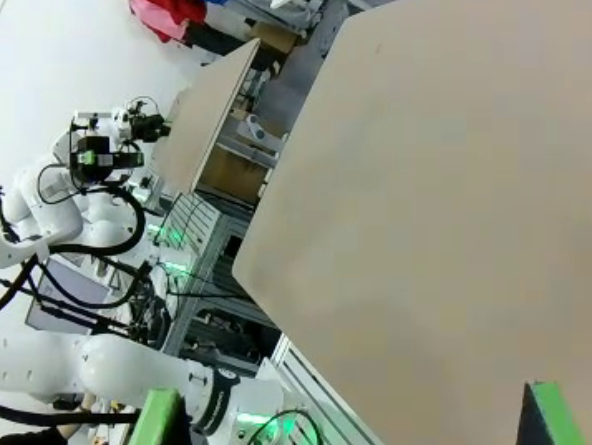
From the camera, the surface at [126, 317] is more distant than the surface at [363, 294] by 187.0 cm.
Along the camera's viewing axis, the surface at [488, 410] is 48.3 cm out.
From the viewpoint of this photo, the surface at [204, 274] is 211.4 cm away.
The direct distance between the surface at [569, 216] and the surface at [322, 286] works out to 42.5 cm.
The distance from the camera to the surface at [569, 216] is 48.8 cm.
The surface at [322, 286] lies at roughly 85.0 cm from the camera.
